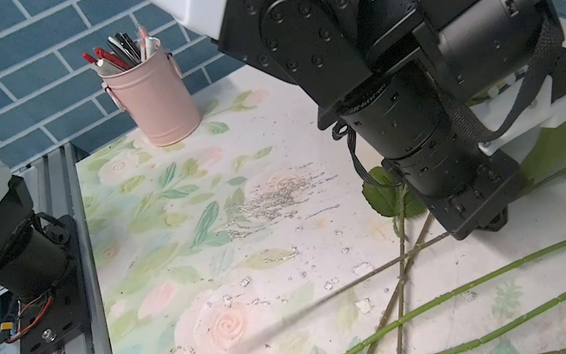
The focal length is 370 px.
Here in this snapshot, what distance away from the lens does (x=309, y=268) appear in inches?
14.95

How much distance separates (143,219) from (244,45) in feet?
1.238

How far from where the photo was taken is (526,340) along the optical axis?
0.260 m

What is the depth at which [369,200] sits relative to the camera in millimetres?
372

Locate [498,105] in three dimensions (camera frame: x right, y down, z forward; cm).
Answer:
(13.0, -4.0, 21.3)

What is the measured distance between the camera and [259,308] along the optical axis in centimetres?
36.8

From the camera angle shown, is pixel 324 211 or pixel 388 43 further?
pixel 324 211

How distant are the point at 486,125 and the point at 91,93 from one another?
2.170 feet

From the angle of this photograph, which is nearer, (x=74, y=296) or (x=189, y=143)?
(x=74, y=296)

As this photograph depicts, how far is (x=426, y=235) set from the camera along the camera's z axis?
1.164 feet

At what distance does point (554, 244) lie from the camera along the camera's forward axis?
29.8 centimetres

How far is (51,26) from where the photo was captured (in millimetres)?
641

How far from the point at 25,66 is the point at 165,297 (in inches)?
17.31

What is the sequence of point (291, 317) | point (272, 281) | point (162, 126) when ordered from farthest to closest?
point (162, 126) → point (272, 281) → point (291, 317)

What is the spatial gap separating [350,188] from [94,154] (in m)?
0.457

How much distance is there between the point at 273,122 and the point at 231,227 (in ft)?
0.595

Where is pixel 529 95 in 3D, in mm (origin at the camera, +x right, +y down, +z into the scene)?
(140, -43, 200)

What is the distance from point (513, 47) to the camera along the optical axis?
0.608 ft

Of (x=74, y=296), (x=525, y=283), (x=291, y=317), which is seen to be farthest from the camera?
(x=74, y=296)

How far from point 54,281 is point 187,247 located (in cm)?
15.5

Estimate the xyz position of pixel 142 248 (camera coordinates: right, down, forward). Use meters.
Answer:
(-0.168, 0.085, 0.488)

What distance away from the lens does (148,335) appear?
0.395 metres
